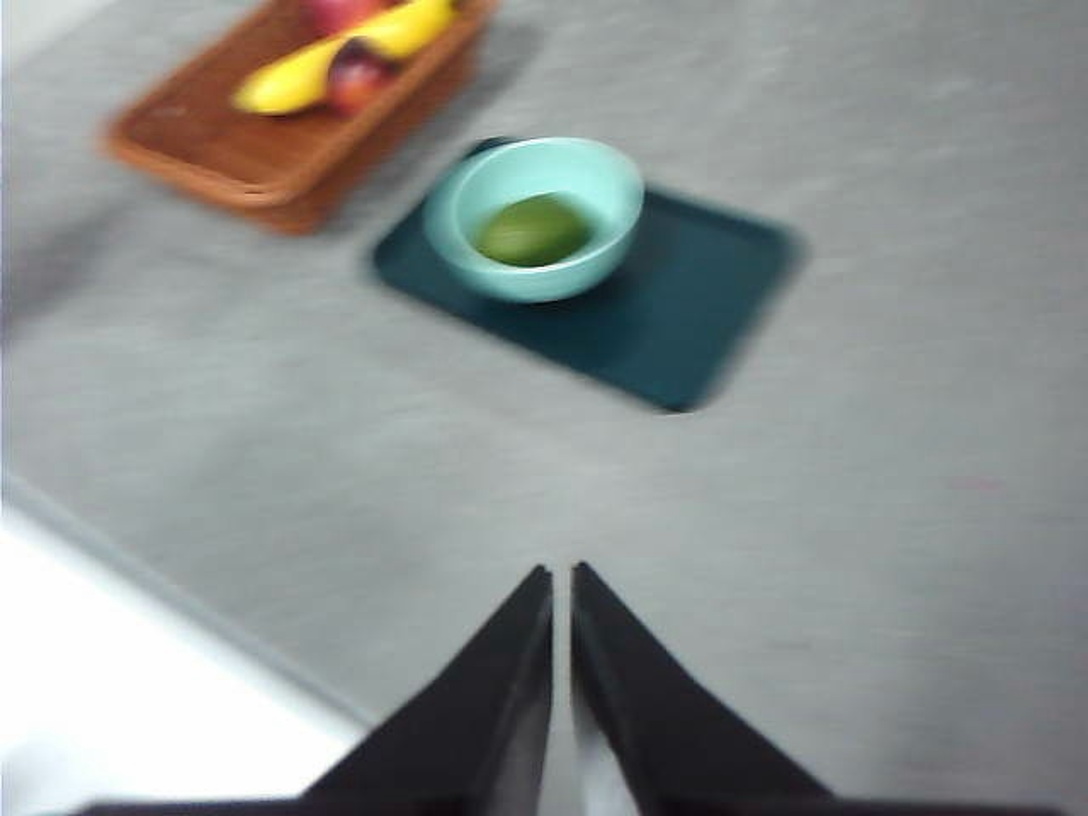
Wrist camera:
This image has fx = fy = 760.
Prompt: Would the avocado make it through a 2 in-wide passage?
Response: no

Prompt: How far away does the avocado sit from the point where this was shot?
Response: Looking through the camera, the avocado is about 18.5 in away.

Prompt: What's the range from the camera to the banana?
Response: The range from the camera to the banana is 23.4 in.

